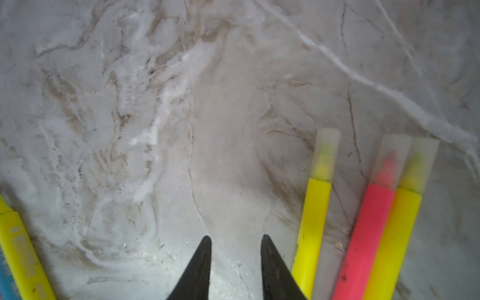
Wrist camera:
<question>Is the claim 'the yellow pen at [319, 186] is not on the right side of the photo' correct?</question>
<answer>no</answer>
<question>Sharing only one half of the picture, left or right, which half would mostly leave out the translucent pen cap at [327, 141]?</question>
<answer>left</answer>
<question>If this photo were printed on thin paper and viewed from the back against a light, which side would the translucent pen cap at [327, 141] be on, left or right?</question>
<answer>left</answer>
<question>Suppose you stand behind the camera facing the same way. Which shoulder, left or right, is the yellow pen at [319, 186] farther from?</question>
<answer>left</answer>
